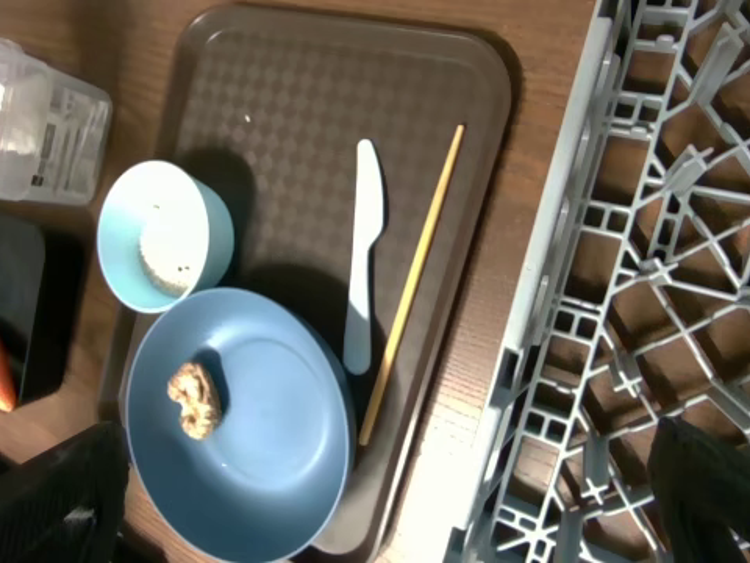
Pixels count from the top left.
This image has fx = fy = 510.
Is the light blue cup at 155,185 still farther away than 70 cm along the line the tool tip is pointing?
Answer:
no
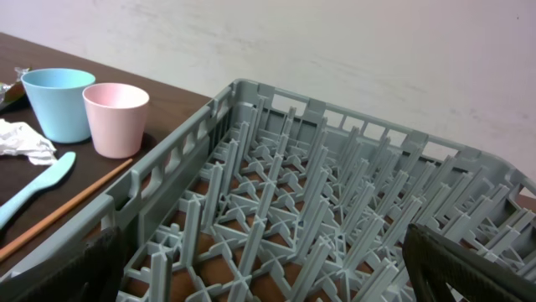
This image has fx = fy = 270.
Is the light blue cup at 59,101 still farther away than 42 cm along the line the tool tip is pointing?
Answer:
no
